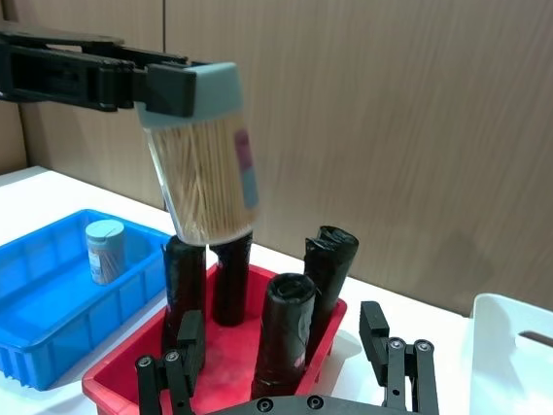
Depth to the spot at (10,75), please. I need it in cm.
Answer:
14.0 cm
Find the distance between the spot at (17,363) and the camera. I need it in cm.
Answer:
36.8 cm
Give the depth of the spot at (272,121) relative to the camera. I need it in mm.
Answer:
606 mm
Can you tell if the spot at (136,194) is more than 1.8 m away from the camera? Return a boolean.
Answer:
false
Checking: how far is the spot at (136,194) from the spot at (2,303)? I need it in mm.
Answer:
350 mm
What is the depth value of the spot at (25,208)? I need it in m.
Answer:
0.717 m
